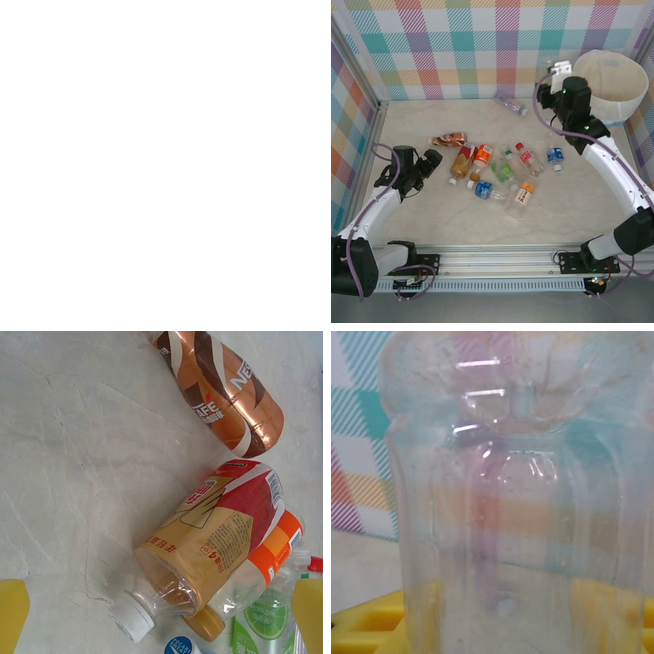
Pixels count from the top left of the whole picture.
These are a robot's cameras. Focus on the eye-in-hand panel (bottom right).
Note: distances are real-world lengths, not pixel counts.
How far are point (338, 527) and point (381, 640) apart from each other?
2.338ft

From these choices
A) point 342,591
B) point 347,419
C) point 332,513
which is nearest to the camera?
point 347,419

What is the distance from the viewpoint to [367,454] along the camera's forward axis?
1.704 feet

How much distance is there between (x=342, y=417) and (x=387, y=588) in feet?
1.092

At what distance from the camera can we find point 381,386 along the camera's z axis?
42.5 centimetres

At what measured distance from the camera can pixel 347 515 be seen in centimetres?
64.2

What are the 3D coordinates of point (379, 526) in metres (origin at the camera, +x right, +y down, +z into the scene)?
(-0.268, 0.081, 0.636)

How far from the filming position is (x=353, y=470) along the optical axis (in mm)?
552

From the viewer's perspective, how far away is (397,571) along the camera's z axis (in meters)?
0.562

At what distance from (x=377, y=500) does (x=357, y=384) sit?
0.245 m

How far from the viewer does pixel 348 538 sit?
25.03 inches

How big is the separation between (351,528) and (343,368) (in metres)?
0.388

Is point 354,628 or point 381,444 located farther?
point 381,444

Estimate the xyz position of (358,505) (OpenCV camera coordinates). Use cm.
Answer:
(-30.4, 3.0, 61.2)

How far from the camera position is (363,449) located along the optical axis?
0.515 m

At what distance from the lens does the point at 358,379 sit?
0.433 meters

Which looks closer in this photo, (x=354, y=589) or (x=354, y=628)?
(x=354, y=628)
